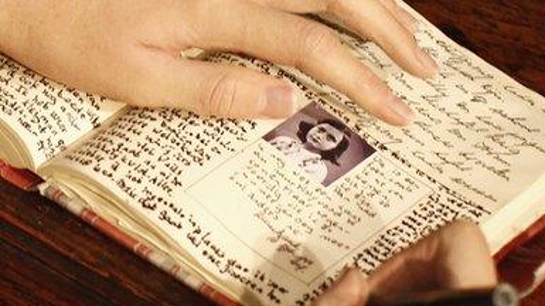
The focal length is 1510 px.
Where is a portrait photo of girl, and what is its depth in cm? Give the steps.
Location: (319, 145)
Opposite edges: (273, 129), (363, 160)
Size in the image = sqrt((363 - 273)**2 + (160 - 129)**2) = 95 px
True size ~ 3.9 cm
Distance from the camera = focal length * true size / size in the image = 1510 * 3.9 / 95 = 62.0 cm
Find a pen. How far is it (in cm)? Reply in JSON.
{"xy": [440, 305], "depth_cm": 50.1}
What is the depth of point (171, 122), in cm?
62.7
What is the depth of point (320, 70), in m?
0.634
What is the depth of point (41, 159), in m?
0.617
